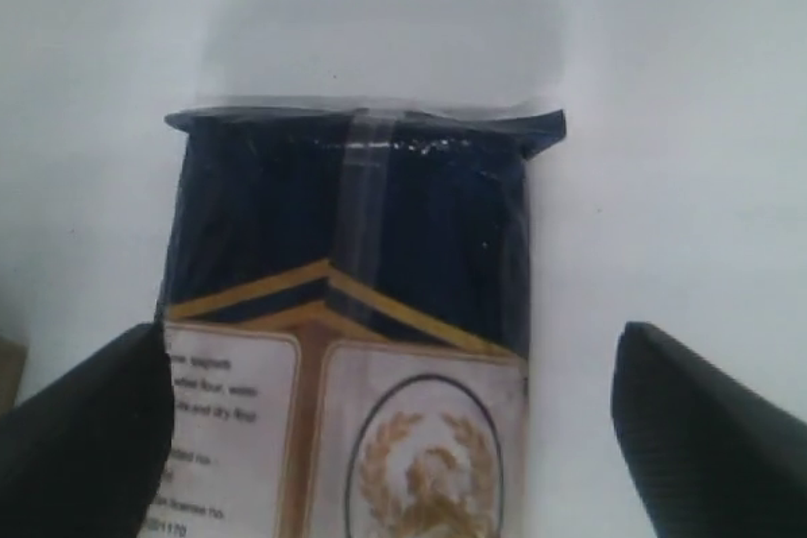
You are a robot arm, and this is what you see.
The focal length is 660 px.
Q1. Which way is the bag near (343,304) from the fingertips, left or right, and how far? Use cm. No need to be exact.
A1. left: 1

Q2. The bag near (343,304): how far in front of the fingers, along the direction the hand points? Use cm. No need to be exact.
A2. 2

